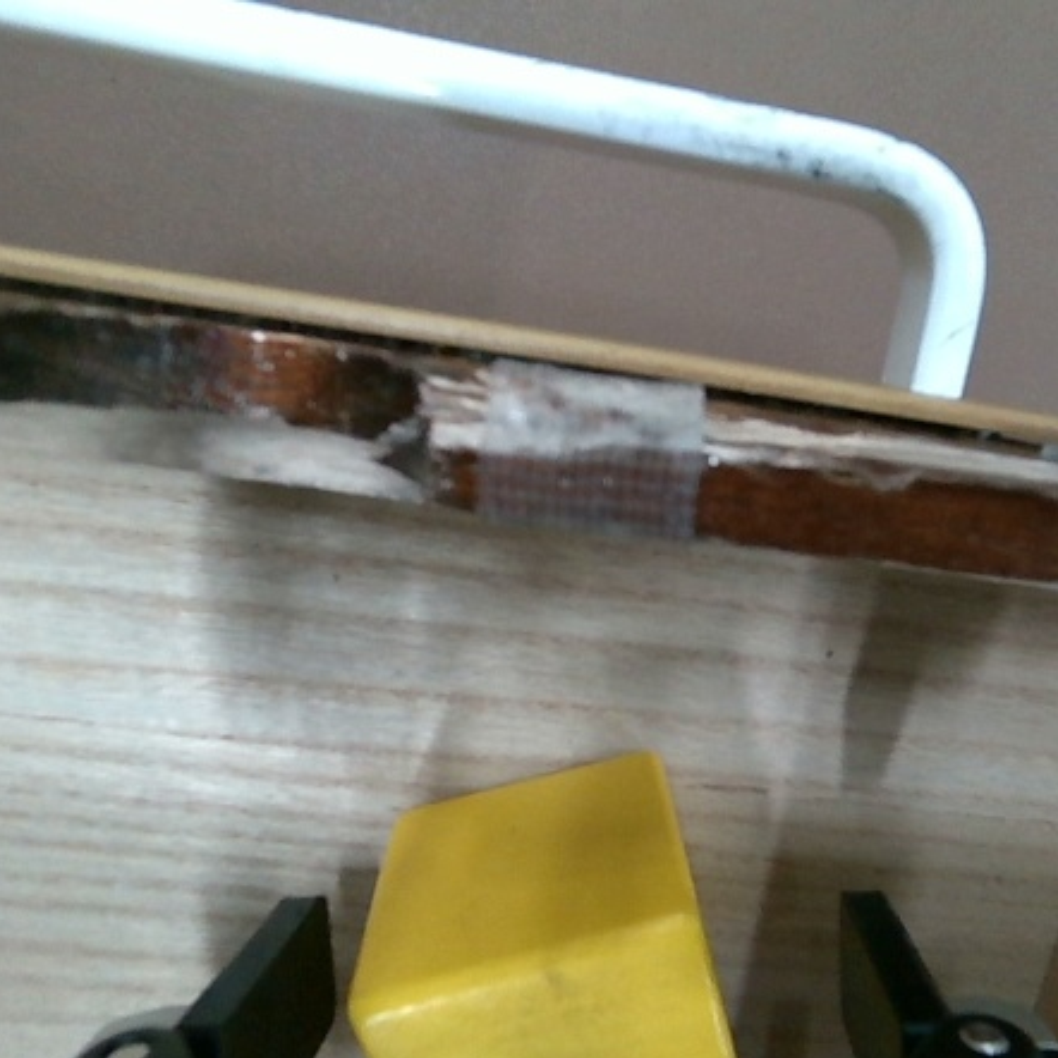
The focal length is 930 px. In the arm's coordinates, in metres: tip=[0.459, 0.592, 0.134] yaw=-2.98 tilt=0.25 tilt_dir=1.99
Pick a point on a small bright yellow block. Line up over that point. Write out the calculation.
Small bright yellow block: at (532, 999)
Where the gripper would land: (586, 915)
Offset right in the image ≈ -0.007 m
Offset up in the image ≈ 0.018 m, after correcting for the viewing angle (in raw pixels, the point is below the landing spot)
Image right, in the arm's axes = (cos(yaw), sin(yaw)) = (cos(-2.98), sin(-2.98)) = (-0.987, -0.161)
Image up, in the arm's axes = (-sin(yaw), cos(yaw)) = (0.161, -0.987)
Move = offset right * image right + offset up * image up = -0.007 * (-0.987, -0.161) + 0.018 * (0.161, -0.987) = (0.010, -0.017) m
Goal = tip + move = (0.459, 0.592) + (0.010, -0.017) = (0.469, 0.575) m
Distance to move = sqrt(0.010^2 + (-0.017)^2) = 0.01972 m
Lined up already (within 0.02 m)? 0.01972 < 0.02, so yes
